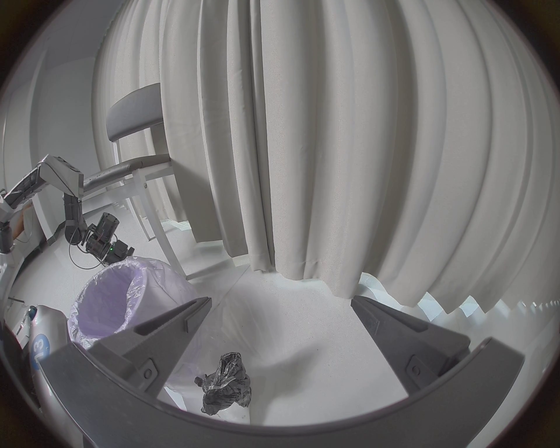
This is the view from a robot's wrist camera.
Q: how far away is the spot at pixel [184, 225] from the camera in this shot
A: 86.6 cm from the camera.
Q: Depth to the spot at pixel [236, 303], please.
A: Around 43.6 cm.
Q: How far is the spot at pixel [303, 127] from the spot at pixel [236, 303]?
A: About 50.7 cm.
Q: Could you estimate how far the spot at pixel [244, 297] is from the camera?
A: It's 45.9 cm away.
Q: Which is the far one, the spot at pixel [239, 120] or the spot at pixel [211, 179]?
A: Looks like the spot at pixel [211, 179].
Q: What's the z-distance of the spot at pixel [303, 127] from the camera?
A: 25.3 cm.
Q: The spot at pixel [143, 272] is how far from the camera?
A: 22.5 cm from the camera.
